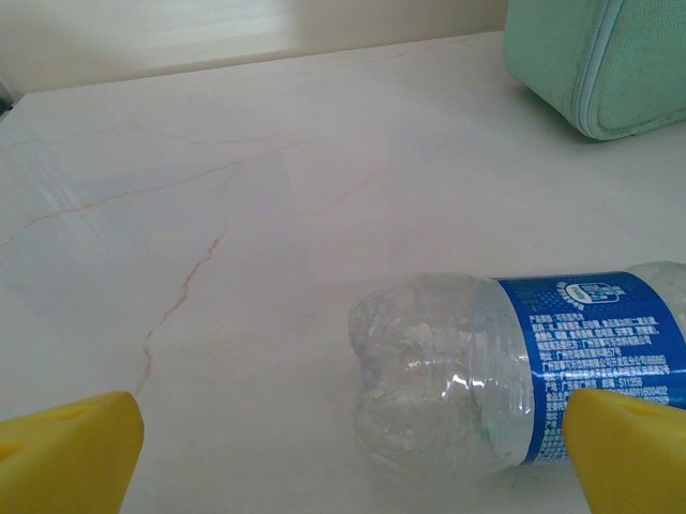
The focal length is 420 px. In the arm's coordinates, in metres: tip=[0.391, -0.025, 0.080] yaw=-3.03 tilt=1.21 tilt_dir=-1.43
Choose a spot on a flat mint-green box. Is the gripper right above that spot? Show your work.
Flat mint-green box: pixel (601, 63)
Going straight down, the gripper lands at: (365, 494)
Error right in the image ~ 0.127 m
Error up in the image ~ 0.175 m
Image right, in the arm's axes = (cos(yaw), sin(yaw)) = (cos(-3.03), sin(-3.03)) = (-0.994, -0.111)
Image up, in the arm's axes = (-sin(yaw), cos(yaw)) = (0.111, -0.994)
Move = error right * image right + error up * image up = 0.127 * (-0.994, -0.111) + 0.175 * (0.111, -0.994) = (-0.107, -0.188) m
New position = tip + move = (0.391, -0.025) + (-0.107, -0.188) = (0.284, -0.213) m
Distance to move = sqrt((-0.107)**2 + (-0.188)**2) = 0.216 m
Lined up (within 0.02 m)? 0.216 >= 0.02, so no
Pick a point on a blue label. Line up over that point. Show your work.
Blue label: pixel (590, 349)
Going straight down, the gripper lands at: (365, 494)
Error right in the image ~ 0.062 m
Error up in the image ~ 0.018 m
Image right, in the arm's axes = (cos(yaw), sin(yaw)) = (cos(-3.03), sin(-3.03)) = (-0.994, -0.111)
Image up, in the arm's axes = (-sin(yaw), cos(yaw)) = (0.111, -0.994)
Move = error right * image right + error up * image up = 0.062 * (-0.994, -0.111) + 0.018 * (0.111, -0.994) = (-0.060, -0.025) m
New position = tip + move = (0.391, -0.025) + (-0.060, -0.025) = (0.331, -0.050) m
Distance to move = sqrt((-0.060)**2 + (-0.025)**2) = 0.065 m
Lined up before moving (within 0.02 m)? 0.065 >= 0.02, so no
